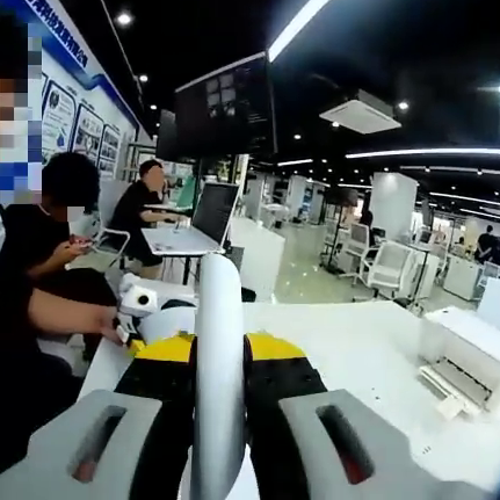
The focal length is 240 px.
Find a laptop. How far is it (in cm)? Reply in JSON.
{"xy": [195, 222], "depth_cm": 114.2}
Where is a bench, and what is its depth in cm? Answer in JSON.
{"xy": [357, 349], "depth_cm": 55.6}
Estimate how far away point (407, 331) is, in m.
0.65
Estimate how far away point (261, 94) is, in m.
0.70
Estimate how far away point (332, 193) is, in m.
4.57
